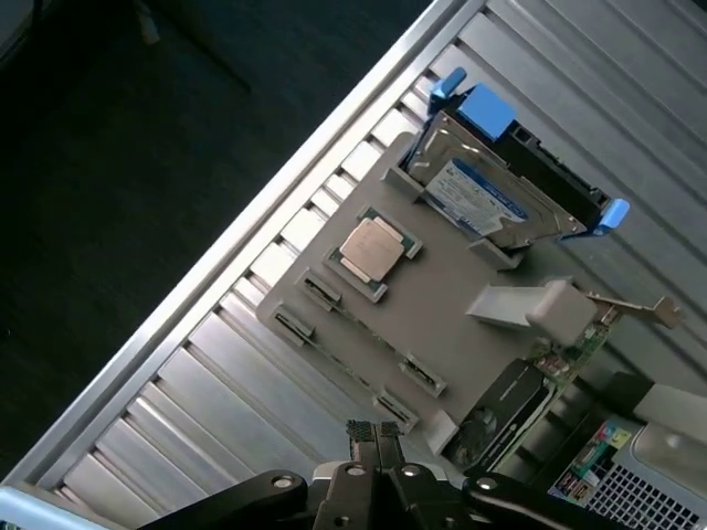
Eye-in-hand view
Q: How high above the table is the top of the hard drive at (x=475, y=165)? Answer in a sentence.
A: Its top is 163 millimetres up.
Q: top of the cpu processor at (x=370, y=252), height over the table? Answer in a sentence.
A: It reaches 25 millimetres.
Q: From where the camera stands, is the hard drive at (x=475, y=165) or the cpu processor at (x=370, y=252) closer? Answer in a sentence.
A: That's the hard drive.
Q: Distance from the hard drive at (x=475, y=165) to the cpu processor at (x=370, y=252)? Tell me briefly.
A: Straight line: 130 millimetres.
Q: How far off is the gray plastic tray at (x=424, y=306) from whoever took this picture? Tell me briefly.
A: Somewhere near 367 millimetres.
